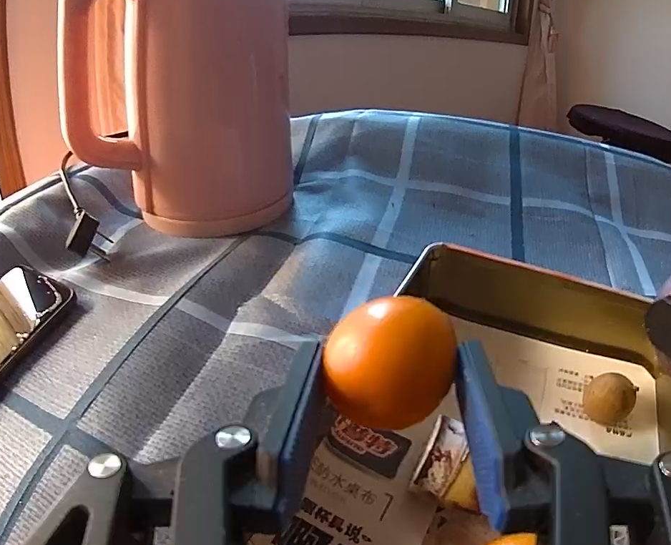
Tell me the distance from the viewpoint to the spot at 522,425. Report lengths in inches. The depth is 3.2 in.
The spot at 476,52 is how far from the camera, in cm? 170.3 cm, roughly.
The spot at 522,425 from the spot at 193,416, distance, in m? About 0.151 m.
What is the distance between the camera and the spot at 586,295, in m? 0.205 m.
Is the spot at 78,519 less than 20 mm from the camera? Nope
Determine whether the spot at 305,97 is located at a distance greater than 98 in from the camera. Nope
